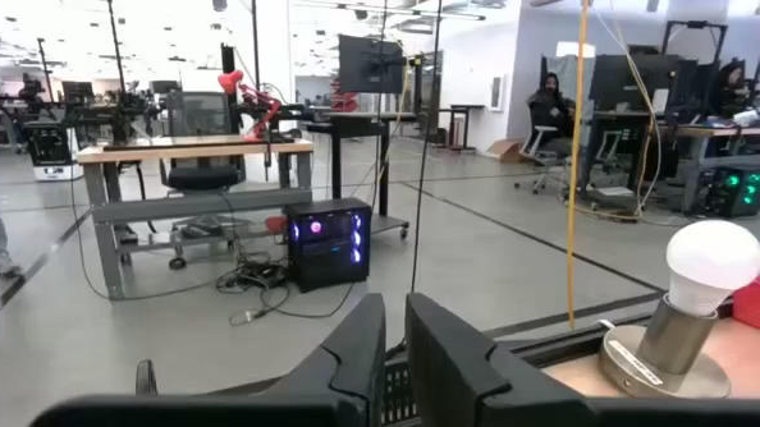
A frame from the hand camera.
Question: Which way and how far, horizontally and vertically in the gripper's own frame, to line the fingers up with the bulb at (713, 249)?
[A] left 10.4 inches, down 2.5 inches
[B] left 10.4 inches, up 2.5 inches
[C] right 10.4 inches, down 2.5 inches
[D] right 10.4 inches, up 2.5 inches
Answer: [C] right 10.4 inches, down 2.5 inches

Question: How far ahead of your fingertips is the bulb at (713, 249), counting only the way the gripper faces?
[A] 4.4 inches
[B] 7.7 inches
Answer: [B] 7.7 inches

